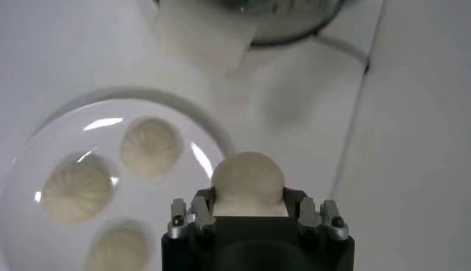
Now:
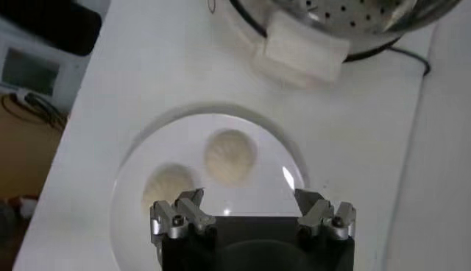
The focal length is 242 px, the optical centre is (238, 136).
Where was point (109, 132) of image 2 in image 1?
[8, 113]
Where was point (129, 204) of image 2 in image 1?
[21, 191]
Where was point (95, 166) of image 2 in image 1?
out of view
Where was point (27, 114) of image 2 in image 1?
out of view
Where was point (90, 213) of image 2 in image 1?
out of view
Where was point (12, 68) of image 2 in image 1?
out of view
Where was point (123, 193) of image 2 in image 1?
[14, 179]
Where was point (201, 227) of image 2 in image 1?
on the gripper
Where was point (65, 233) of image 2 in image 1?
out of view
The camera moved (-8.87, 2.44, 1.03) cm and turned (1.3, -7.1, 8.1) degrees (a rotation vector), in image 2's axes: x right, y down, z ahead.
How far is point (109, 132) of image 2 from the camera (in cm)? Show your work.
Match in image 1: (8, 113)
Lens distortion: small
Corrected for the turn = (8, 113) rotated by (-1.3, 7.1, -8.1) degrees = (59, 148)
Shift in x = 59 - 109 = -50 px
Pixels from centre = 59 - 238 = -179 px
Depth = (focal length * move right - pixels from centre * move ahead) / shift = (242 * (-8.87) - (-179) * 1.03) / (-50) = (-2146.54 - (-184.37)) / (-50) = -1962.17 / (-50) = 39.2 cm
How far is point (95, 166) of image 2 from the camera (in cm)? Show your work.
Match in image 1: out of view, so can't triangulate
Depth by eye ~ 38.0 cm
